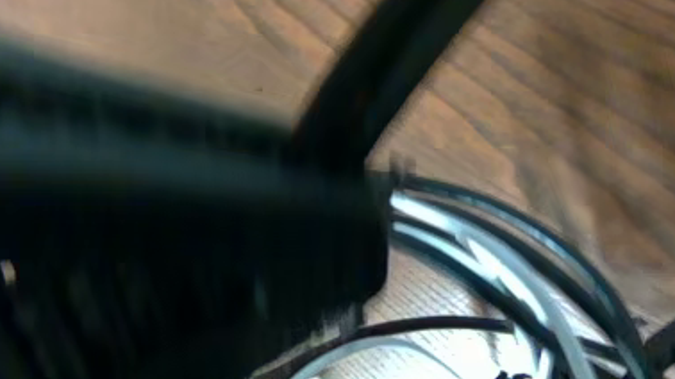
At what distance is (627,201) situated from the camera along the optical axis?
0.208 metres

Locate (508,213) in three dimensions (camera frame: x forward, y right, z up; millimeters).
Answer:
(236, 71, -10)

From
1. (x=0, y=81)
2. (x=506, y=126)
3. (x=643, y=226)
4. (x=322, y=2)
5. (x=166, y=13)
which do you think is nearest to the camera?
(x=0, y=81)

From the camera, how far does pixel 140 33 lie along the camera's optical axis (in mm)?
400

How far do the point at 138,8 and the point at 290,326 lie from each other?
383mm

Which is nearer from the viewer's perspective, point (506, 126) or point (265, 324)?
point (265, 324)

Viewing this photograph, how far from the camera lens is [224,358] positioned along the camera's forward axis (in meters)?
0.064

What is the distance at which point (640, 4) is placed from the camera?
0.210 m

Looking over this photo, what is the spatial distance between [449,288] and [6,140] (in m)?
0.220

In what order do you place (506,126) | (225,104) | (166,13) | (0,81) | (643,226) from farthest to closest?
1. (166,13)
2. (225,104)
3. (506,126)
4. (643,226)
5. (0,81)

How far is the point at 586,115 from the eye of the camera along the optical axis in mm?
219

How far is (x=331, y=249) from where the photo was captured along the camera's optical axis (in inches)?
2.44

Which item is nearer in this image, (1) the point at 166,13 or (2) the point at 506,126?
(2) the point at 506,126

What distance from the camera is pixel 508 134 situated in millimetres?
238

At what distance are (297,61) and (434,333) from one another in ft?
0.514

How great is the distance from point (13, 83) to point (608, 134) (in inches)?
8.04

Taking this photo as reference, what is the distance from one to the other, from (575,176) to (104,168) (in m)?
0.202

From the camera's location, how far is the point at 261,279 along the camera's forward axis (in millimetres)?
60

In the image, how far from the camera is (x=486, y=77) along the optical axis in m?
0.245

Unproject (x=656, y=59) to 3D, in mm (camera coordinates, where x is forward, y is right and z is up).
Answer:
(205, 115, 46)

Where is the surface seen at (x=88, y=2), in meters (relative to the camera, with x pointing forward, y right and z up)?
(0.440, -0.179, 0.134)

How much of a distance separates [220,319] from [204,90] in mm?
312

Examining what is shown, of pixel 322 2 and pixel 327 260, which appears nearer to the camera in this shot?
pixel 327 260
